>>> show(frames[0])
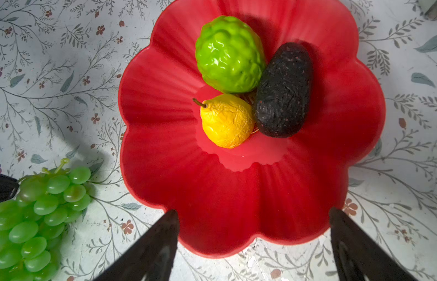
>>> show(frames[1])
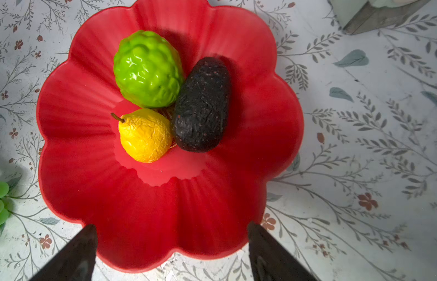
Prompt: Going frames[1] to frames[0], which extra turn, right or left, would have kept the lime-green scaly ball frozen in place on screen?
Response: right

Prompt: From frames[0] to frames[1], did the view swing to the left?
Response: no

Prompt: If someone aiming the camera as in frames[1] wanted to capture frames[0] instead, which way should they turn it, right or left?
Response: left

